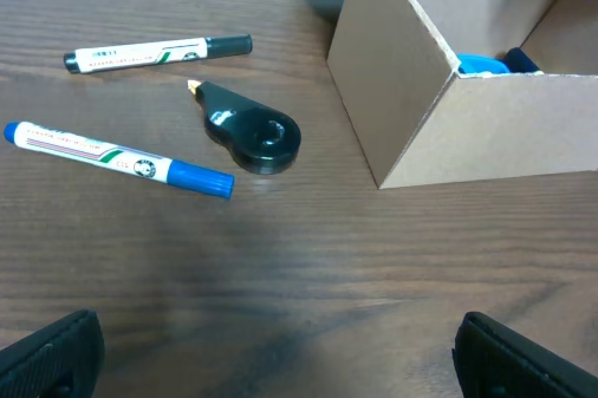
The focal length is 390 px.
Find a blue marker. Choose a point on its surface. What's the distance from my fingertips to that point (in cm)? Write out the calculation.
Where the fingertips would meet: pixel (271, 332), depth ≈ 9.5 cm
Blue marker: pixel (105, 155), depth ≈ 22.6 cm
Forward = object depth - fingertip depth = 22.6 - 9.5 = 13.1 cm
Right of the fingertips ≈ -9.9 cm
Down from the fingertips ≈ -5.8 cm
Straight-line distance = √(forward² + right² + down²) = √(13.1² + (-9.9)² + (-5.8)²) = 17.4 cm
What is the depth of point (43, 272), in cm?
19.8
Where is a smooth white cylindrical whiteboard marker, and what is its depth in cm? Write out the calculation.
Position in the image: (88, 60)
Edges: (64, 62), (252, 45)
Apparent size = √((252 - 64)² + (62 - 45)²) = 189 px
True size ≈ 14.0 cm
Distance from the camera = focal length × true size / apparent size = 390 × 14.0 / 189 = 28.9 cm
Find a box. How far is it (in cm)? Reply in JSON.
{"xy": [450, 125], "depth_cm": 21.1}
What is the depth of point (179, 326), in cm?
19.3
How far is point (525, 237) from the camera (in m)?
0.255
